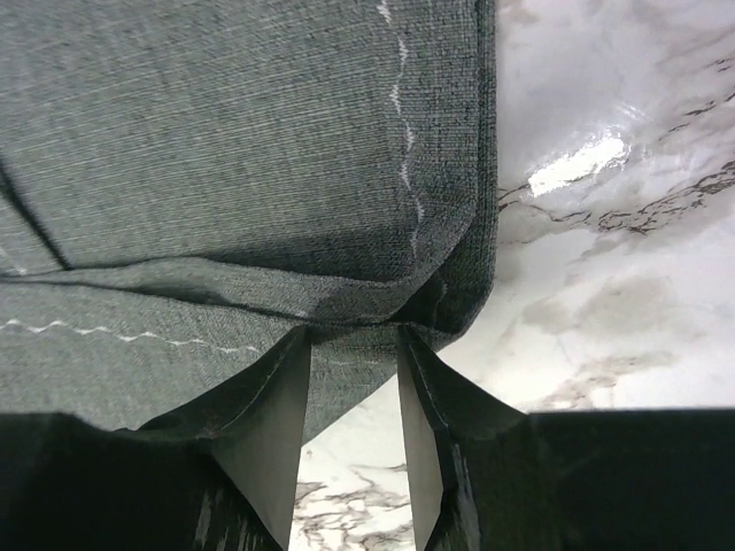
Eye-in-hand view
what is distance of the spot at (507, 192) to the camera
(Unit: cm) Reply in plain English.
Answer:
I'd estimate 13.3 cm.
What depth does the camera see the spot at (425, 102) at? (Unit: cm) Reply in plain English.
Answer:
The spot at (425, 102) sits about 12.0 cm away.
Can you tell how far the spot at (245, 178) is from the camera? (Unit: cm) Reply in plain English.
Answer:
That's 14.5 cm.
What's the depth of the spot at (256, 33) in this frame? (Unit: cm) Reply in plain English.
Answer:
That's 12.2 cm.
Say which is more distant from the camera: the spot at (330, 372) or the spot at (289, 156). Reply in plain English.
Answer:
The spot at (330, 372) is farther.
What's the z-distance of the spot at (47, 169) from the camera? (Unit: cm) Reply in plain English.
Answer:
I'd estimate 15.8 cm.
